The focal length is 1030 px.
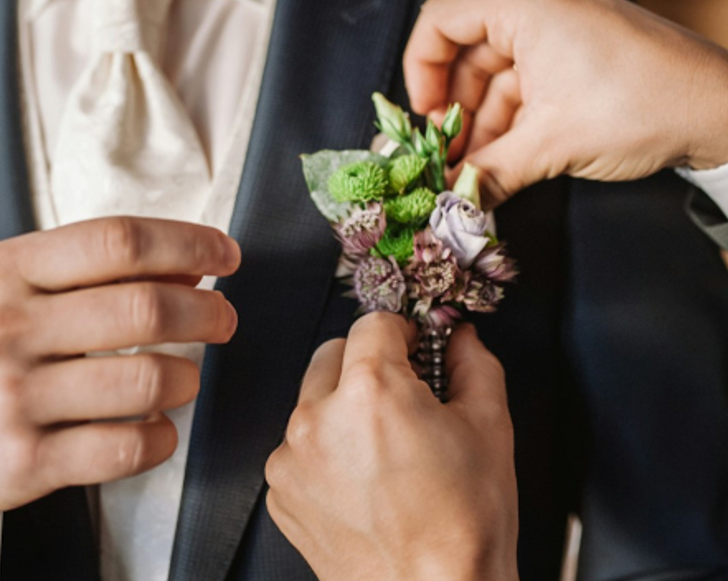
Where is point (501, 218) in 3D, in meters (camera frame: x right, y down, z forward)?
(0.13, -0.07, 1.00)

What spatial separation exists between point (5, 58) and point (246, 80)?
0.25 m

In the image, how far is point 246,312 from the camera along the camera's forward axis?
3.08 feet

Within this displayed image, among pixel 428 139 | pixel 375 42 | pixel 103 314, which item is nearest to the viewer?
pixel 103 314

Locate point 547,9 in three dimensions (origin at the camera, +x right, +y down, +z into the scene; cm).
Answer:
(15, -24, 86)

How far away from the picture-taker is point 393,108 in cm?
90

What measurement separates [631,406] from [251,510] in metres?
0.37

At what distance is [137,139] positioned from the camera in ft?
3.31

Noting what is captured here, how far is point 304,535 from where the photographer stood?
2.70ft

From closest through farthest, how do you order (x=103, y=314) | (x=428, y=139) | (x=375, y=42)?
(x=103, y=314), (x=428, y=139), (x=375, y=42)

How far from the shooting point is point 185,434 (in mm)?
964

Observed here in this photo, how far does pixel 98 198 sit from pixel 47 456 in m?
0.30

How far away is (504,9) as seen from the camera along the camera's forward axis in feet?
2.88

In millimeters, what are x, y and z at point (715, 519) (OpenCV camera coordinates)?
(324, 211, 991)

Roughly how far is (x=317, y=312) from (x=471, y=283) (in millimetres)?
172

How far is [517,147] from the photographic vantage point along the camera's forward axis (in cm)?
89

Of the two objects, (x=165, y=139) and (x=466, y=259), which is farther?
(x=165, y=139)

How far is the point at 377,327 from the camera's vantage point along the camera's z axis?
81 cm

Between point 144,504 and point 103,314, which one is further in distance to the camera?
point 144,504

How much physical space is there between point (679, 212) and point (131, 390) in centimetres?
57

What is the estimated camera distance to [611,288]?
3.27 ft

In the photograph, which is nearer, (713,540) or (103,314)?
(103,314)

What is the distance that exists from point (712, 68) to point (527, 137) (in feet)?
0.52
